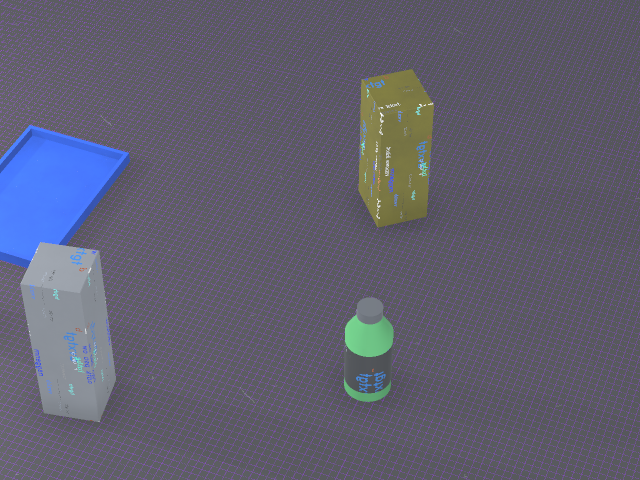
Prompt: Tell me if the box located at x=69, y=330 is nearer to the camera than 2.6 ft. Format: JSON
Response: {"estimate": false}

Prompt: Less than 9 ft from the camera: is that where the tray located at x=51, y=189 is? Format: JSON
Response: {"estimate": true}

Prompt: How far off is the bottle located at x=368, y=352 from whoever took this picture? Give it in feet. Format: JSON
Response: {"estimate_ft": 5.9}

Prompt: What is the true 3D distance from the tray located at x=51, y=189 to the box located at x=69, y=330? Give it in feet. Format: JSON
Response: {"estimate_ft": 1.4}

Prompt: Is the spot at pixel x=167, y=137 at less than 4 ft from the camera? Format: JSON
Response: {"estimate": false}

